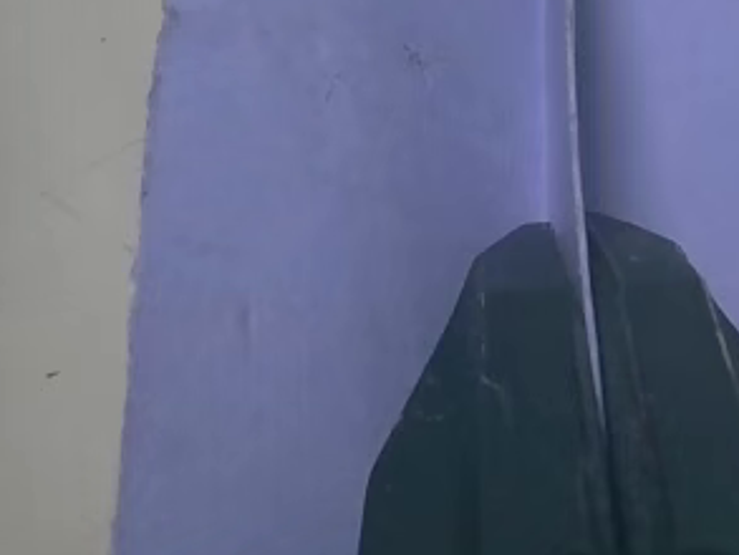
Question: Depth of the point at (x=291, y=389) from the viewer? A rough figure will do.
Answer: 4 in

Question: Let me know the depth of the point at (x=450, y=157).
(A) 2 in (B) 4 in (C) 20 in (D) 9 in
Answer: (B) 4 in

Question: For my depth test, please say which of the point at (x=306, y=283) and the point at (x=662, y=324) is the farther object.
(A) the point at (x=662, y=324) (B) the point at (x=306, y=283)
Answer: (B) the point at (x=306, y=283)

Question: How far is it from the point at (x=71, y=142) over to the point at (x=662, y=324)?
(A) 12 in (B) 7 in (C) 5 in (D) 3 in
Answer: (D) 3 in

Question: In this picture, how far from the camera is the point at (x=621, y=97)?
(A) 7 in (B) 4 in (C) 3 in
Answer: (B) 4 in

Question: Quick one: depth of the point at (x=510, y=97)?
(A) 4 in (B) 3 in
Answer: (A) 4 in

Question: Tell me the distance from the viewpoint to the point at (x=71, y=142).
(A) 10 in (B) 5 in
Answer: (B) 5 in

